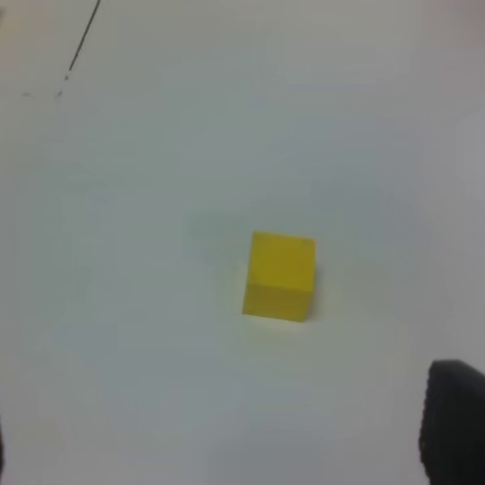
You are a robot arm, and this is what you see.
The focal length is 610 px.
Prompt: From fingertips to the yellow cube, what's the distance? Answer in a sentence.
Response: The yellow cube lies roughly 10.5 inches from the fingertips.

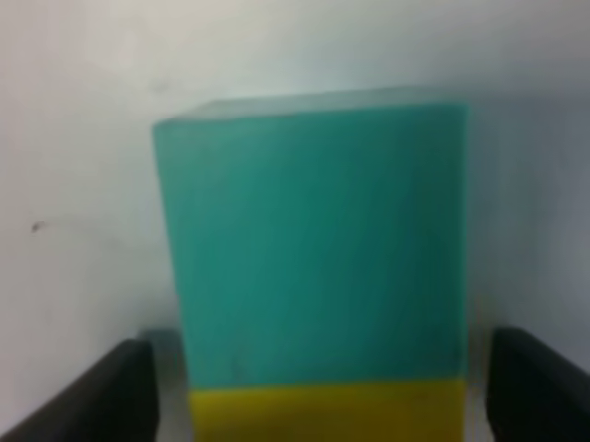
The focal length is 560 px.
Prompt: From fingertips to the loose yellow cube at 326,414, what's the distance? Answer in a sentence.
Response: The loose yellow cube at 326,414 lies roughly 0.9 inches from the fingertips.

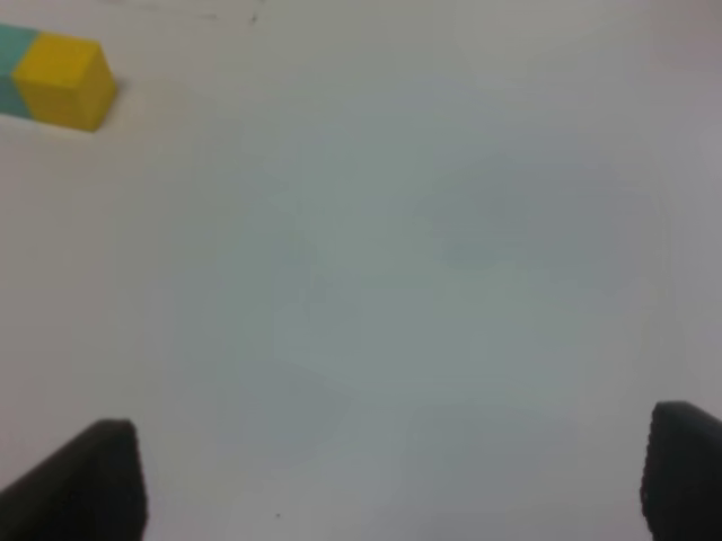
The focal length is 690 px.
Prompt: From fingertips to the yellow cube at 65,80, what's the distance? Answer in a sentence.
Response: The yellow cube at 65,80 lies roughly 14.6 inches from the fingertips.

